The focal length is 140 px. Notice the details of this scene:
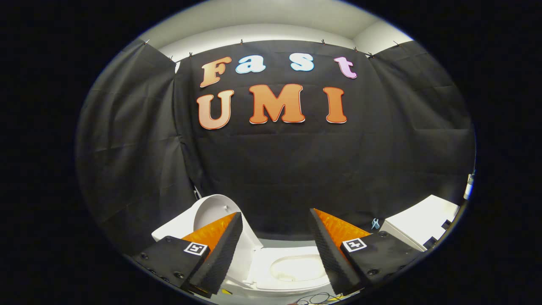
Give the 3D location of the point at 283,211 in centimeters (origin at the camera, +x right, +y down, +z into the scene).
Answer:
(7.0, 50.0, 106.6)

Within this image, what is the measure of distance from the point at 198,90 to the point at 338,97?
120.2cm

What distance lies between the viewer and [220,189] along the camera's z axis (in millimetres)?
1111

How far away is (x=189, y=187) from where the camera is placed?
99.2 centimetres

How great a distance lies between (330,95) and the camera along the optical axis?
0.928 m

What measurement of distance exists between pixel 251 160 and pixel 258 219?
61.5cm

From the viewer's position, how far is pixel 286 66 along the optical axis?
923mm

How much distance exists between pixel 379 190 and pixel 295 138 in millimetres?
915

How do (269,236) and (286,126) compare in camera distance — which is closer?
(286,126)

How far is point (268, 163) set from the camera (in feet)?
3.254

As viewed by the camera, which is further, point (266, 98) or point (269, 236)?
point (269, 236)

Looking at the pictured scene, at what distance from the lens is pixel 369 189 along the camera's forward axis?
94.7cm

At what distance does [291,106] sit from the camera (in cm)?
93.7

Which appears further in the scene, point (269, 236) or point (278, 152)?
point (269, 236)

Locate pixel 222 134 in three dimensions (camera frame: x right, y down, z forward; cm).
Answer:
(-40.3, -20.5, 99.9)

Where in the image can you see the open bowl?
(292,269)

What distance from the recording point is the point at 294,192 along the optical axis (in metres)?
1.016

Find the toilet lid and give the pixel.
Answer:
(211, 212)

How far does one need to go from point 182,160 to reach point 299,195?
3.280 ft
